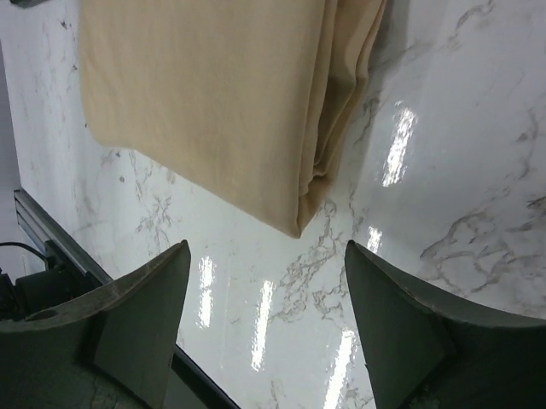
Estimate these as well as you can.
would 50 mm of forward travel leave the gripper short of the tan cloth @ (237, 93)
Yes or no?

Yes

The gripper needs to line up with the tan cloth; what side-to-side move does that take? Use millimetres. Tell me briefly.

Maybe 14 mm to the left.

